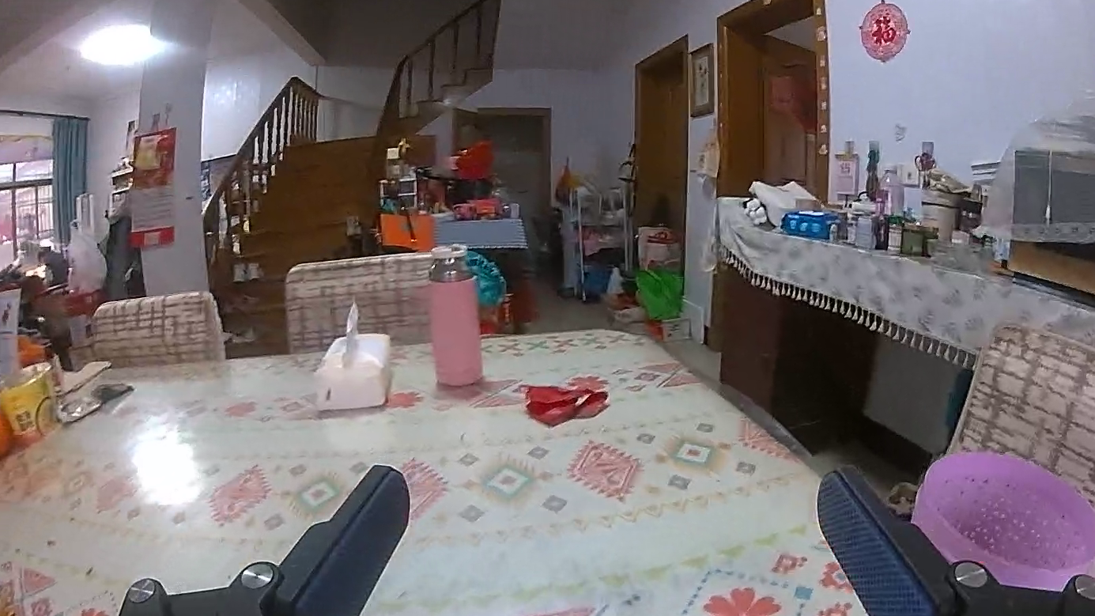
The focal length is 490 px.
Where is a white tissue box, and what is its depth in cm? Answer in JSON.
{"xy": [360, 386], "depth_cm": 54.1}
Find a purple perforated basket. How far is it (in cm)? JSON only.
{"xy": [1006, 514], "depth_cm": 38.0}
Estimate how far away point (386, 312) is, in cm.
103.1
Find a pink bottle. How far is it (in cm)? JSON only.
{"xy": [452, 285], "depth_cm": 59.6}
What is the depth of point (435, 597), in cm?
27.9
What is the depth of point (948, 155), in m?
1.342
